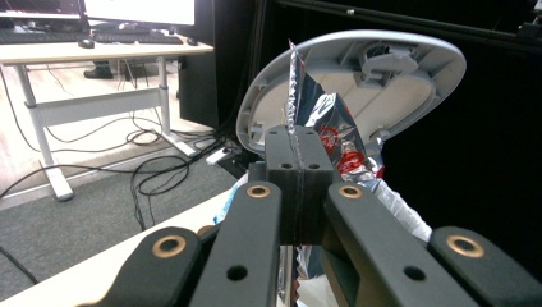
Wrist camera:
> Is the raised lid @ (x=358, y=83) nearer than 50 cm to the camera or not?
yes
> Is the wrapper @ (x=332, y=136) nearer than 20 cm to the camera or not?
yes
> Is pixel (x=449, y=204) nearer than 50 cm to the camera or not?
no
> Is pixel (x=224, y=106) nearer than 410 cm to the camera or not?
yes
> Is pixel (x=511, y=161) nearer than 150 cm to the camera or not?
yes
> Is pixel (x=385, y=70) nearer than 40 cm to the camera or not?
yes
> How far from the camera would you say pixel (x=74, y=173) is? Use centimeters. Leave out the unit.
160.6
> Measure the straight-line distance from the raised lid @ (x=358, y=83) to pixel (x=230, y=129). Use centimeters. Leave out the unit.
189.4
